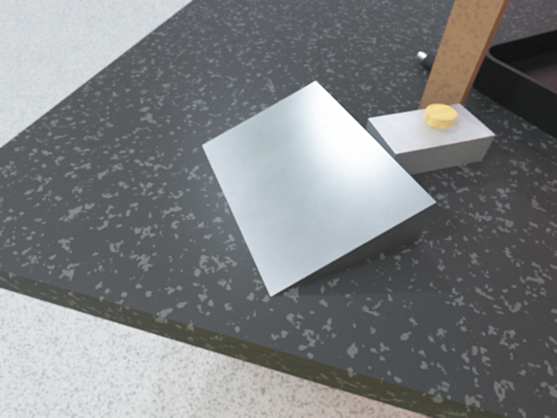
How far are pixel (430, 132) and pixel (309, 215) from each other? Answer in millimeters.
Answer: 123 millimeters
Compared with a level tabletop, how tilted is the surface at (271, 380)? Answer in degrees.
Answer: 0 degrees
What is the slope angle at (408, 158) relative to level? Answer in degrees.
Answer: 90 degrees
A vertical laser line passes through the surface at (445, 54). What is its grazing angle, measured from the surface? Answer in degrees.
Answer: 0 degrees
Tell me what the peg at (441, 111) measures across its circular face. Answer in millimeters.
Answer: 23 millimeters
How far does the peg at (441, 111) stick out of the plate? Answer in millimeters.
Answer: 7 millimeters
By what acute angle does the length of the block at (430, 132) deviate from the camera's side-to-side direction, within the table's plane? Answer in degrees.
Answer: 15 degrees
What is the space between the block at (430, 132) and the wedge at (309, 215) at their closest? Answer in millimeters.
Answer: 16 millimeters
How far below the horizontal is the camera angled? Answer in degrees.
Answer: 48 degrees
